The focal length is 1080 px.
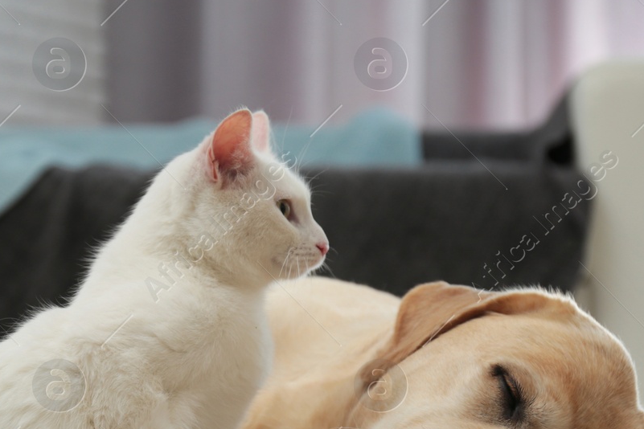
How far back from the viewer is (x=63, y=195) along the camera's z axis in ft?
9.08

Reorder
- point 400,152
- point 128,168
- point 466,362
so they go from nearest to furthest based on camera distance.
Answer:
point 466,362, point 128,168, point 400,152

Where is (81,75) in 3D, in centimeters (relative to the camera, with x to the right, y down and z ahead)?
(-133, -77, 589)

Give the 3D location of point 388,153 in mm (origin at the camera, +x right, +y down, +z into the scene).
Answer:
(210, -196, 3481)

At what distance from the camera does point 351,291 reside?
2.24 meters

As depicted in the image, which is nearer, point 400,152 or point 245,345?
point 245,345

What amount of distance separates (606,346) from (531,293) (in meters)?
0.13

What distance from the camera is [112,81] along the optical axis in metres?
5.98

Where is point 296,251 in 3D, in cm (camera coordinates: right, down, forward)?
(-3, 5, 141)

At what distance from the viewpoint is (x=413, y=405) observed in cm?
150

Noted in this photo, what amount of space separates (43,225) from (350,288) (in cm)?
93

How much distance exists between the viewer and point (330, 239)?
286 cm

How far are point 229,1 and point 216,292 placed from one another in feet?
15.2

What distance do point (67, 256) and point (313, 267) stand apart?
55.7 inches

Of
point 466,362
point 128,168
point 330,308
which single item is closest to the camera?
point 466,362

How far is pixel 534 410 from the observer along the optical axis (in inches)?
57.0

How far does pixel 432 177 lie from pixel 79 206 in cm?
93

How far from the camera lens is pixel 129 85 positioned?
5918 mm

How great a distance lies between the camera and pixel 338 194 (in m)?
2.84

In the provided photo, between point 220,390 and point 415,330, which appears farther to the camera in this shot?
point 415,330

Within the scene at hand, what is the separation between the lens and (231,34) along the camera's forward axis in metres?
5.77

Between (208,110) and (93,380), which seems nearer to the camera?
(93,380)

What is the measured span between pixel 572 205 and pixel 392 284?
0.51 meters
